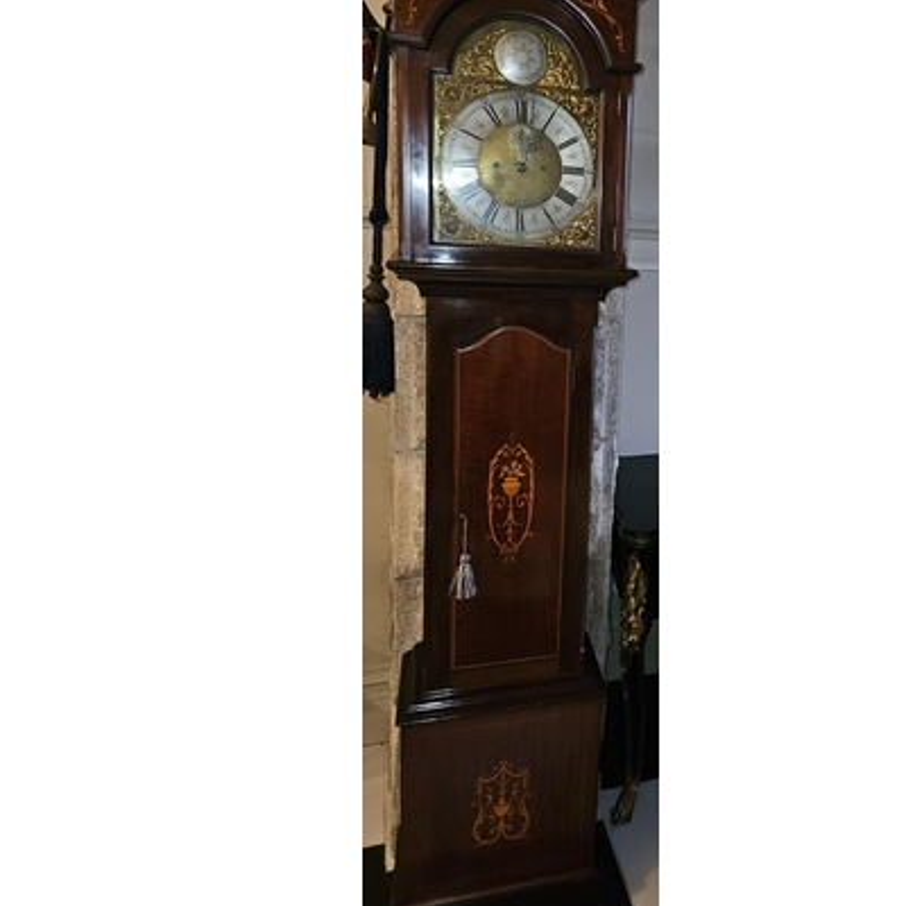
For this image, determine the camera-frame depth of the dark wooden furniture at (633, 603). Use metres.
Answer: about 1.744 m
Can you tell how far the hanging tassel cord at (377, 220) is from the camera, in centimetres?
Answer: about 142.6 cm
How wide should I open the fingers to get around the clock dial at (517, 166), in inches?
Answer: about 10.9 in
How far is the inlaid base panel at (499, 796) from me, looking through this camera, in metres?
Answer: about 1.530 m
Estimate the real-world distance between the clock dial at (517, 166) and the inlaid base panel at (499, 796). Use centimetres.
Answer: about 125.9 cm
